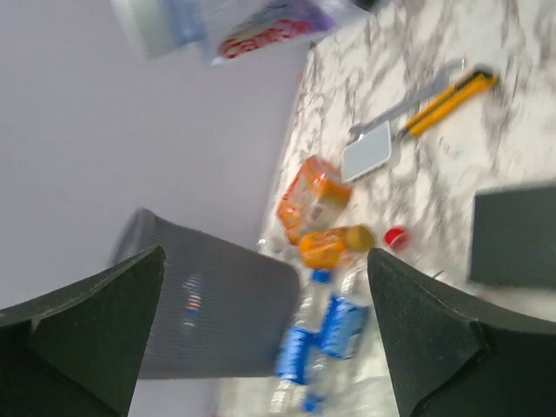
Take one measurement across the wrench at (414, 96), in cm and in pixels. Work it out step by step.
True span ≈ 19.1 cm
Endpoints: (355, 137), (464, 62)
Apparent span = √((464 − 355)² + (137 − 62)²) = 132 px
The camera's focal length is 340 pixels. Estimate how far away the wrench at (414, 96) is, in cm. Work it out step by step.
Distance from the camera = focal length × true span ÷ apparent span = 340 × 19.1 ÷ 132 = 49.2 cm
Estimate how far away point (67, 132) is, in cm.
61.8
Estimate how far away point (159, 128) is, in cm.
70.9
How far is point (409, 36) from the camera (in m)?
0.565
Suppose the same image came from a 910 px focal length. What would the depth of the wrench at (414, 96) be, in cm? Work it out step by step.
Distance from the camera = focal length × true span ÷ apparent span = 910 × 19.1 ÷ 132 = 131.7 cm
